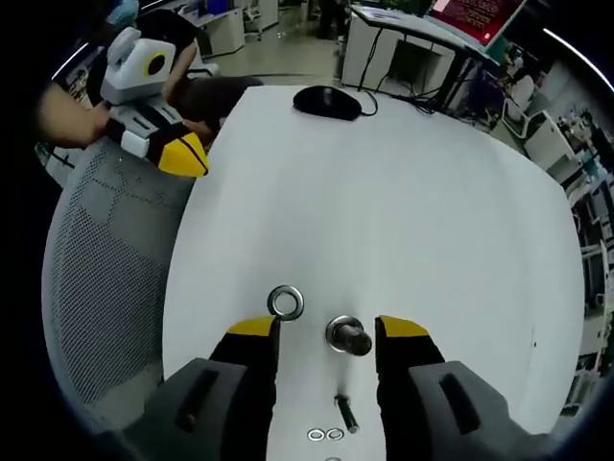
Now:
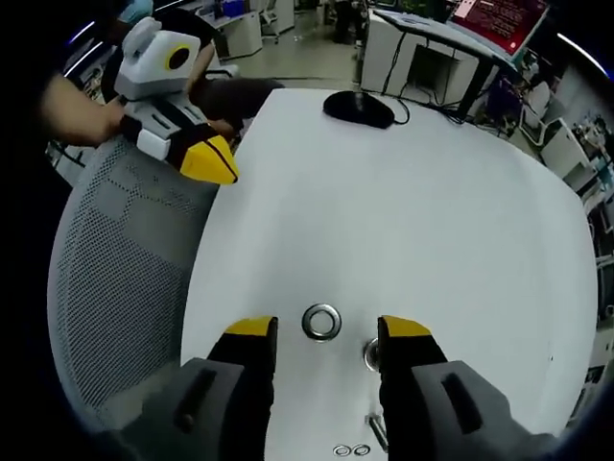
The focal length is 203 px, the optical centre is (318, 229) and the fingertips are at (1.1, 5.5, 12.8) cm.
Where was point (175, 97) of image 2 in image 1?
[153, 100]
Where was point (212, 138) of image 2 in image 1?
[186, 136]
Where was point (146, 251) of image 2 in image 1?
[128, 247]
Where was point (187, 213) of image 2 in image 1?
[167, 209]
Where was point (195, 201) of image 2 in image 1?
[173, 197]
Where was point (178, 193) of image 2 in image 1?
[160, 191]
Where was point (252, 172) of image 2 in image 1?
[226, 168]
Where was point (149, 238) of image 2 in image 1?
[132, 234]
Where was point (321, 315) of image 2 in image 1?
[285, 296]
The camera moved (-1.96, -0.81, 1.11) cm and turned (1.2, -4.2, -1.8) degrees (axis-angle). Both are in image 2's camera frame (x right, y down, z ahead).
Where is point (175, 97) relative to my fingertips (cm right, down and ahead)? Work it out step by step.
In image 1: (153, 100)
Lens distortion: too large to triangulate
Estimated depth ≈ 13.3 cm
Right of the camera ≈ -14.5 cm
Down from the camera ≈ -13.4 cm
Offset = (right, down, depth) − fingertips = (-14.5, -13.4, 13.3) − (1.1, 5.5, 12.8) = (-15.6, -18.9, 0.5) cm
Between the fingers? no
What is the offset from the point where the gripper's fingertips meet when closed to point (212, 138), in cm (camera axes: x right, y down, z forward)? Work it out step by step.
In image 1: (186, 136)
Lens distortion: too large to triangulate
Estimated depth ≈ 14.7 cm
Right of the camera ≈ -9.3 cm
Down from the camera ≈ -7.9 cm
Offset = (right, down, depth) − fingertips = (-9.3, -7.9, 14.7) − (1.1, 5.5, 12.8) = (-10.4, -13.4, 1.9) cm
Between the fingers? no
